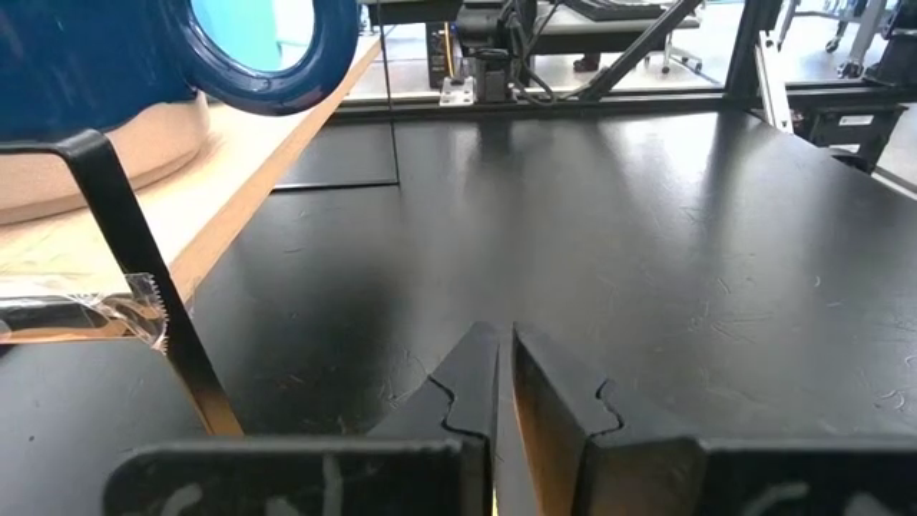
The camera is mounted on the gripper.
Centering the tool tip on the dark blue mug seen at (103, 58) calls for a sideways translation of 108 millimetres left.
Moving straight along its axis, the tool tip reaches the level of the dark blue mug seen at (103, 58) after 39 millimetres.
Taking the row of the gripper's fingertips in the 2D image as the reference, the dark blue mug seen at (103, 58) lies above it.
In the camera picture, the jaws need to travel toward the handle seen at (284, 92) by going up.
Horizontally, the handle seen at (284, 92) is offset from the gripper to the left.
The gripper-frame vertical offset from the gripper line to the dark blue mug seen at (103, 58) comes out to 65 millimetres up.
